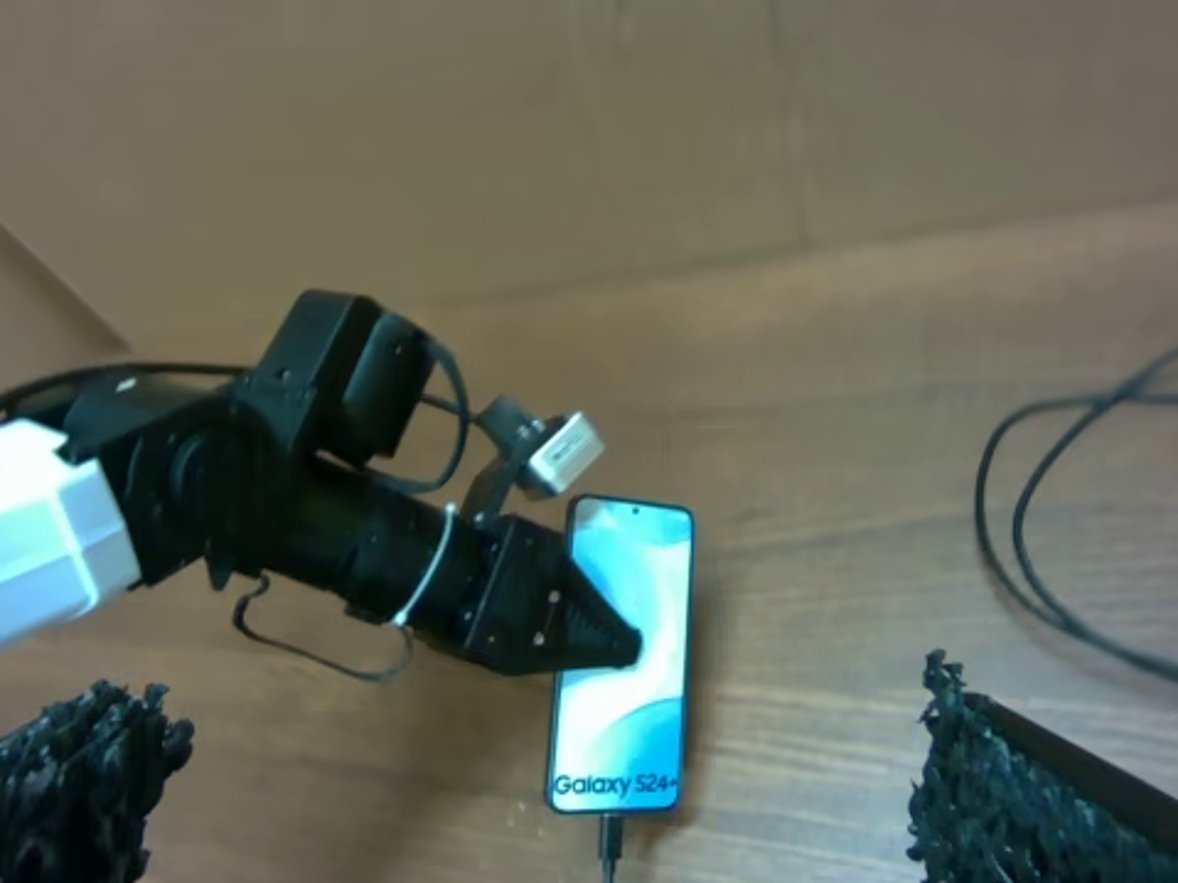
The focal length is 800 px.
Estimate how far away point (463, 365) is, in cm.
75.1
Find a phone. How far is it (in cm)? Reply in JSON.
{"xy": [616, 751], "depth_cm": 40.6}
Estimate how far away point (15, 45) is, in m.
0.670
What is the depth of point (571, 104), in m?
0.612
